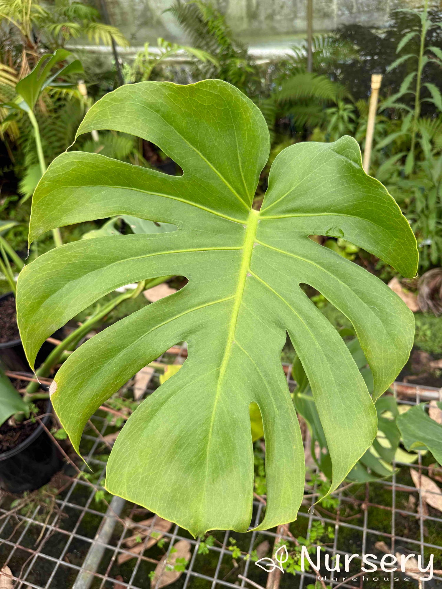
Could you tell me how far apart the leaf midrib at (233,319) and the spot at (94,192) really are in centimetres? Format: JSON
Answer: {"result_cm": 18.5}
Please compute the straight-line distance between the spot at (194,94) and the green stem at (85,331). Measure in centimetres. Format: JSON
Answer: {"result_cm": 40.0}
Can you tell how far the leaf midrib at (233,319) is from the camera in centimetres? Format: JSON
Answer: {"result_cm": 53.9}
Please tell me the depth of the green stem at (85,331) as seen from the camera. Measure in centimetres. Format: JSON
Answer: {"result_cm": 76.4}
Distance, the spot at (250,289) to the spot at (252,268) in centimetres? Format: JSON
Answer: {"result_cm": 2.3}
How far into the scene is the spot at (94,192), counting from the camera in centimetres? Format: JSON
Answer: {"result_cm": 51.5}
